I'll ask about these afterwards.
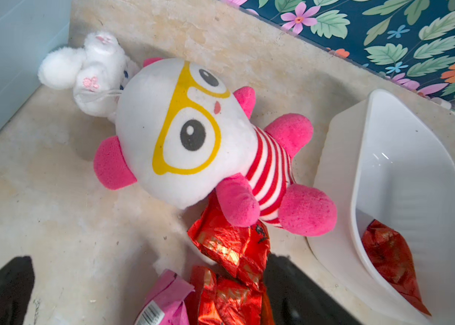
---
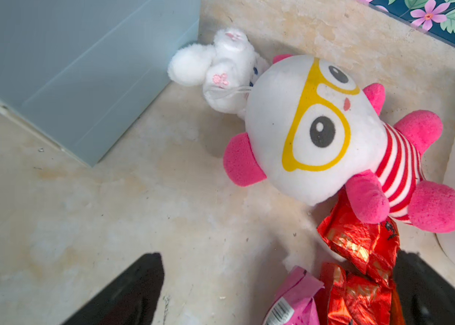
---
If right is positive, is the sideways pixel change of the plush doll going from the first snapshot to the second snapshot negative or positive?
Positive

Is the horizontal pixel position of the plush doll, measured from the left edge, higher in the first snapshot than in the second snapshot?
No

